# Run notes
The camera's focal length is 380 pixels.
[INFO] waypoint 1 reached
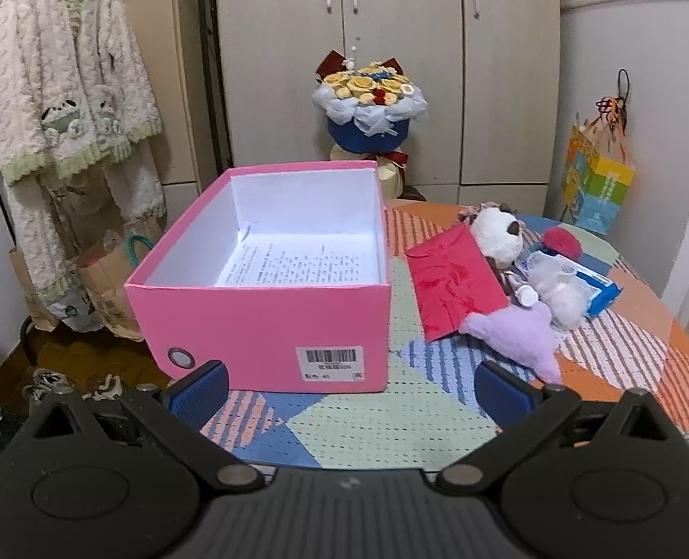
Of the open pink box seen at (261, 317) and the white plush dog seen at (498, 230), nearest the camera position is the open pink box.
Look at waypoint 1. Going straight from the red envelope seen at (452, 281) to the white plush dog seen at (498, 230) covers ninety-one millimetres.
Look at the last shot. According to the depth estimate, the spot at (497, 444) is sixty-eight millimetres from the camera.
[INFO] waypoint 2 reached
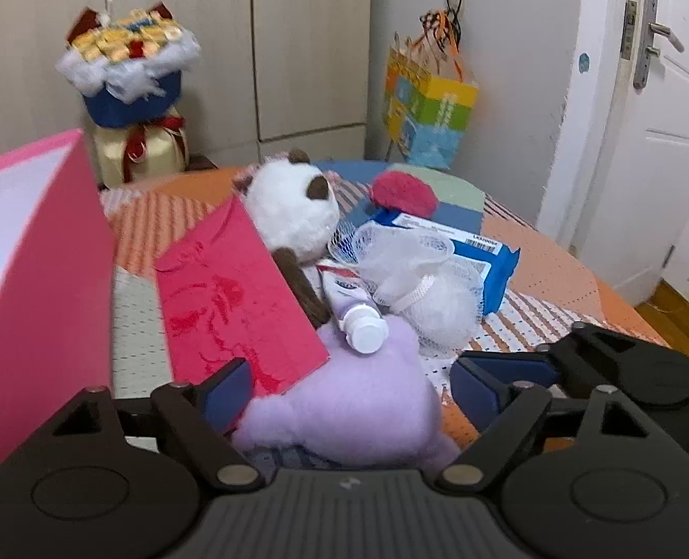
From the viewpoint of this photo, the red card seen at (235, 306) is two hundred nine millimetres away.
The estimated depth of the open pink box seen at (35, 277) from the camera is one hundred nineteen millimetres.
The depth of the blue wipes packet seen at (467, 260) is two hundred sixty-three millimetres.
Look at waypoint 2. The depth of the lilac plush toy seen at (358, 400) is one hundred fifty-seven millimetres.
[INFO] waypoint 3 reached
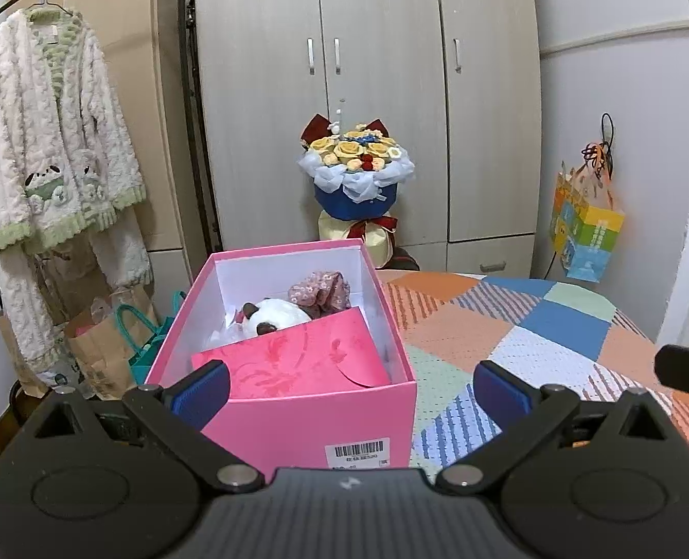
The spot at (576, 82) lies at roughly eight hundred sixty-one millimetres from the camera.
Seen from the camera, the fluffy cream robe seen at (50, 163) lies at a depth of six hundred ninety-two millimetres.
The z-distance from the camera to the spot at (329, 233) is nine hundred fifty-five millimetres.
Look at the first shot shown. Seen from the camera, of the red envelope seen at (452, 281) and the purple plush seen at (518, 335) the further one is the red envelope.
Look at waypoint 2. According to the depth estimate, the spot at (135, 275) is two hundred seventy-two millimetres from the camera.
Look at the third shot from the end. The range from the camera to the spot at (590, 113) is eight hundred seventy-seven millimetres.
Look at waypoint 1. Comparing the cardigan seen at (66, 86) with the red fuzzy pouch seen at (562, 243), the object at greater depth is the cardigan.
